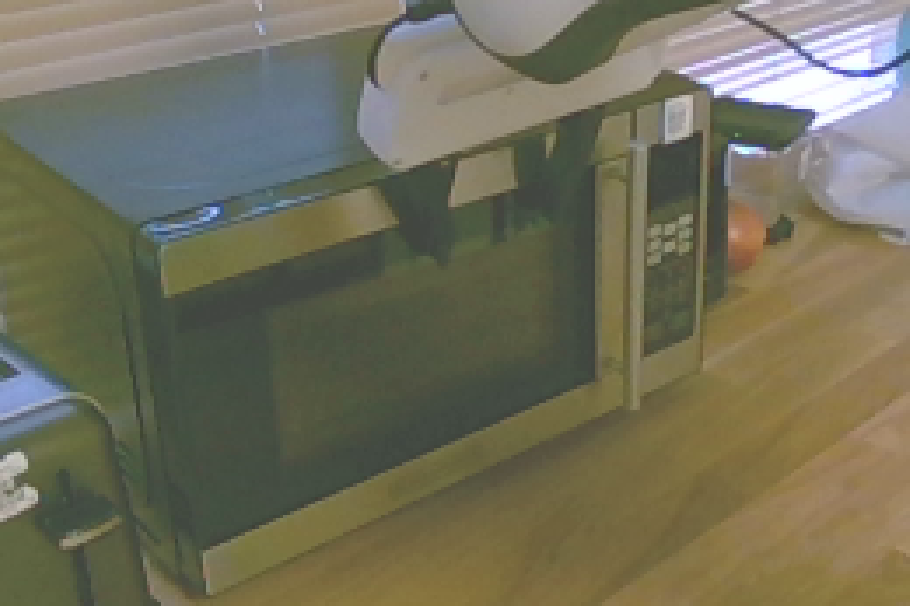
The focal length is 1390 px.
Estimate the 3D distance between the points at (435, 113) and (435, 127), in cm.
1.0
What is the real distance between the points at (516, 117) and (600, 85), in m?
0.061
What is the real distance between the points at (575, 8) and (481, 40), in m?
0.058
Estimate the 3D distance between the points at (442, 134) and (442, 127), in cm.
0.5
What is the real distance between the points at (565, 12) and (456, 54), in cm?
17.1
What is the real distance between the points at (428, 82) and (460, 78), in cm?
2.4
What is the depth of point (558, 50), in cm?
58.4
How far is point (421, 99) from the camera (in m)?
0.736
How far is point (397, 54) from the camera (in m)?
0.724
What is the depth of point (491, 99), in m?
0.772
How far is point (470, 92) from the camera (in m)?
0.757
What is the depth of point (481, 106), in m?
0.770
